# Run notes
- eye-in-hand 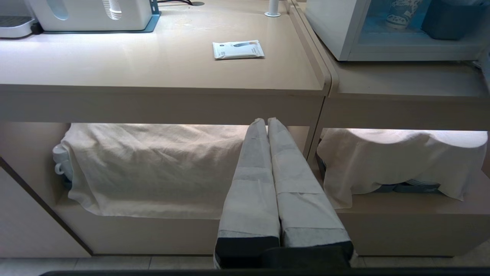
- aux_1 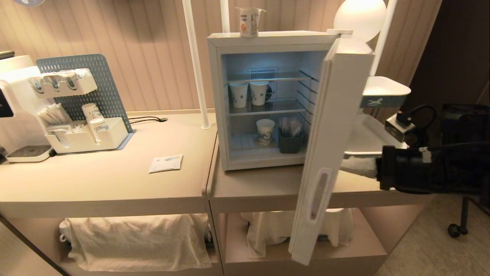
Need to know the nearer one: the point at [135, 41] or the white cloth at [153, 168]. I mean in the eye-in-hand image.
the point at [135, 41]
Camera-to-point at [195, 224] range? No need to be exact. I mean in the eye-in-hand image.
approximately 92 cm
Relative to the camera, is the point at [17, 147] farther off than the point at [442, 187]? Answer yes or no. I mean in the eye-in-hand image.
no
